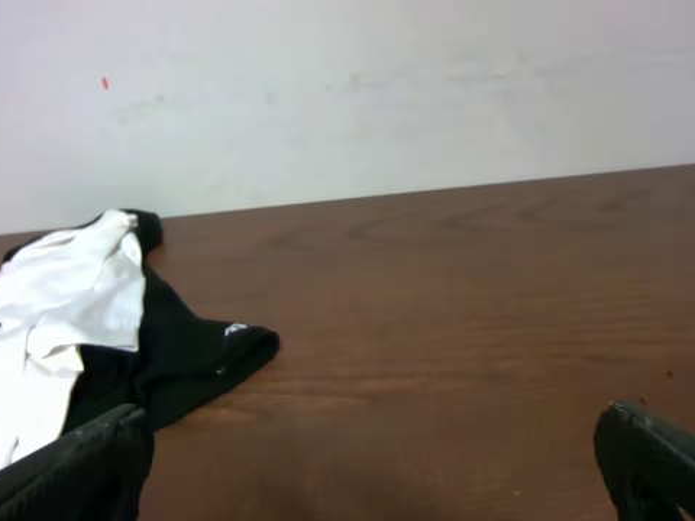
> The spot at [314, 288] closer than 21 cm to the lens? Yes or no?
No.
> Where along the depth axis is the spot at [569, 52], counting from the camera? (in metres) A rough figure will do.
0.55
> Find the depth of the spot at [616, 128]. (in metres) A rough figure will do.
0.61
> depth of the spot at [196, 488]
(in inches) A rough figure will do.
11
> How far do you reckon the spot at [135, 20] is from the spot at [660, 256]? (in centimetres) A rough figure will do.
59
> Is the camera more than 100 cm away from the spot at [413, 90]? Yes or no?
No.
